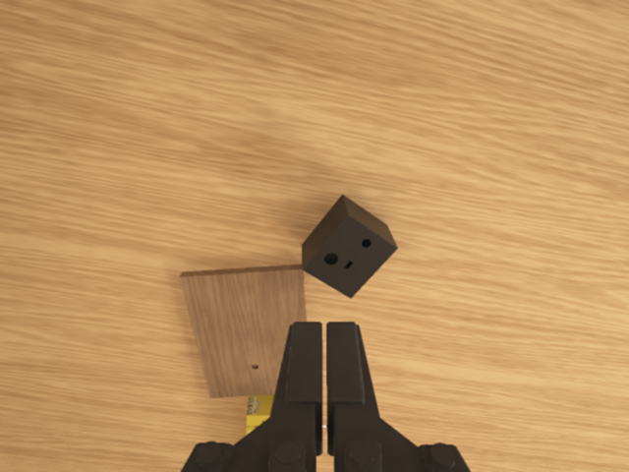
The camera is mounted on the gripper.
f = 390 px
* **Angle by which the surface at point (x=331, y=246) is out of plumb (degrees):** 89 deg
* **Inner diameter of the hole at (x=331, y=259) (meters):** 0.015 m
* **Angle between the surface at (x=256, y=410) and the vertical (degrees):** 2 deg
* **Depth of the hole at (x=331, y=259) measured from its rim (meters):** 0.010 m
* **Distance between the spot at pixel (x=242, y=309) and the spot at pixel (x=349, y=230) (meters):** 0.189 m
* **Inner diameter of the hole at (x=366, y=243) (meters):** 0.011 m
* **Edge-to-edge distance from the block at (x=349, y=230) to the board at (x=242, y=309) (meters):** 0.022 m
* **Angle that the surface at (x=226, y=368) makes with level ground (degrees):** 0 deg
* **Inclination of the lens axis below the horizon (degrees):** 62 deg
